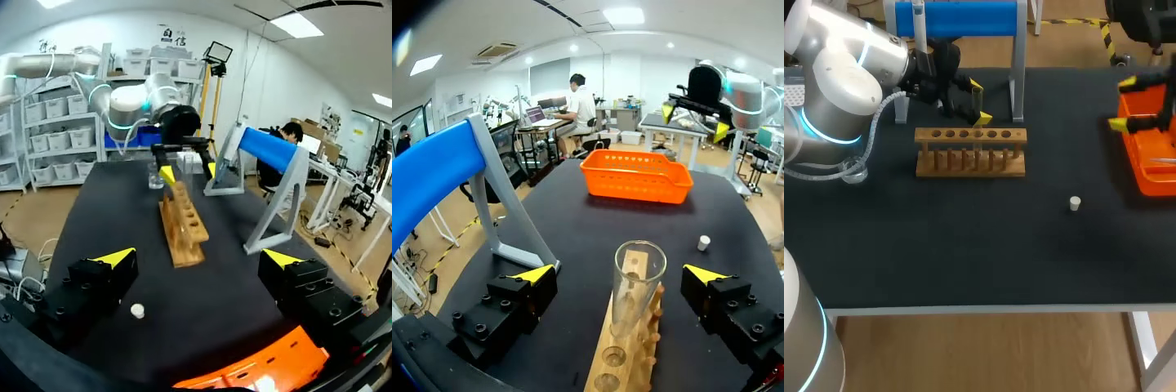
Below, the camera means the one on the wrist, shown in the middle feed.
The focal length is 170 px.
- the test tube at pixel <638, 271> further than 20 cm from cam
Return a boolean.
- False
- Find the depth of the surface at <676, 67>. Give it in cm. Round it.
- ~338 cm
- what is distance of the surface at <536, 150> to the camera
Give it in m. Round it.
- ~2.52 m
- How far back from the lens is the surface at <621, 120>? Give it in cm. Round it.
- ~347 cm
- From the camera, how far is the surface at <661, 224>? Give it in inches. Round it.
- ~14 in
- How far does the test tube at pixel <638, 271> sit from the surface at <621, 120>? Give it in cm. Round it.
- ~383 cm
